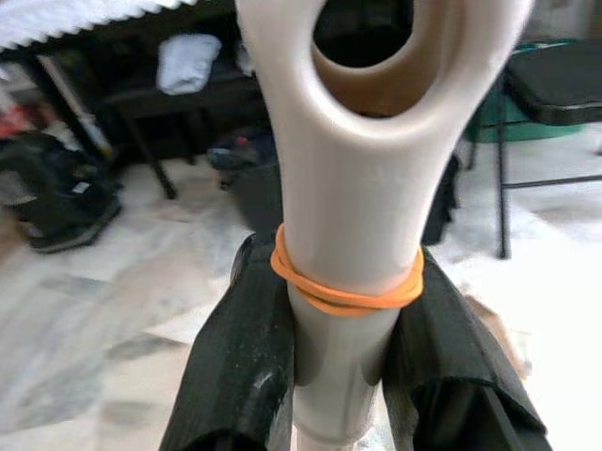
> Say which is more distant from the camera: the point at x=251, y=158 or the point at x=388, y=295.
point at x=251, y=158
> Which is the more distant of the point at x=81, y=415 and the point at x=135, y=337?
point at x=135, y=337
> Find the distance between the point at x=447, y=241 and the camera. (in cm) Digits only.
108.1
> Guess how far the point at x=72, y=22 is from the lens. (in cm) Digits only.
118.9
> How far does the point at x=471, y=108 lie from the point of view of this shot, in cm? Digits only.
6.2
